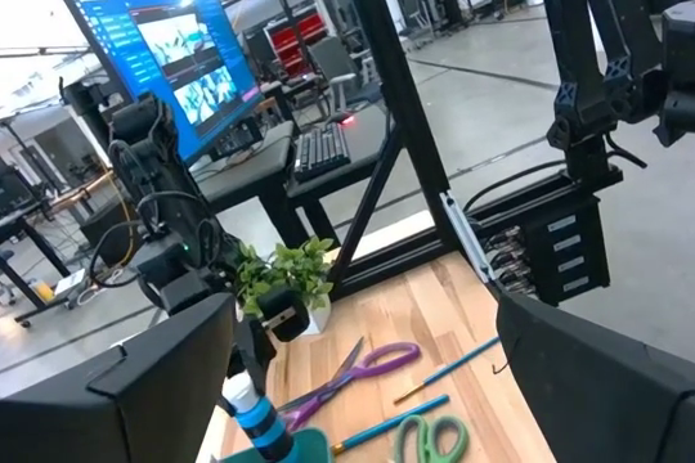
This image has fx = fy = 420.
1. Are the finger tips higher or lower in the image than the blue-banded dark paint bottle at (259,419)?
The finger tips are higher in the image.
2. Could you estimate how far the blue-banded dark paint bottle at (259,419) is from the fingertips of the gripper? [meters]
Around 0.310 meters, I'd say.
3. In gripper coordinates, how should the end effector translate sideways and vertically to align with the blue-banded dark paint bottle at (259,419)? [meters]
Go 0.075 meters to the left and 0.227 meters down.
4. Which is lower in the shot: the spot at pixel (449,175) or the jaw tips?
In the shot, the jaw tips appear lower than the spot at pixel (449,175).
